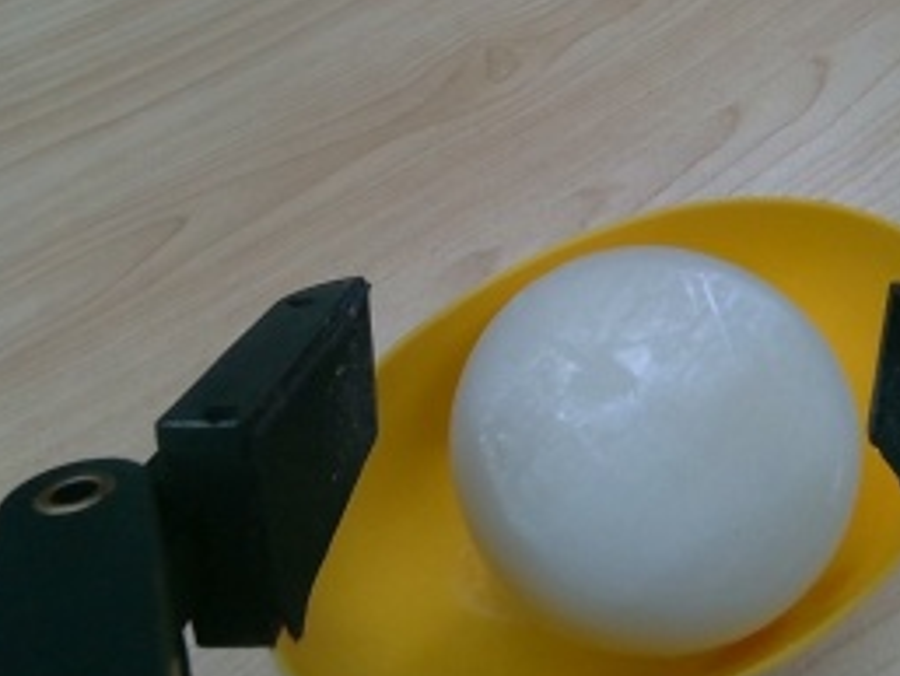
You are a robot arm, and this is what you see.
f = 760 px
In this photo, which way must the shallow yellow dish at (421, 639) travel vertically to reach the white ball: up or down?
up

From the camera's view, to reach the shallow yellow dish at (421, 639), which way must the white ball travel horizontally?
left

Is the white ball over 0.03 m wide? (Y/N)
Y

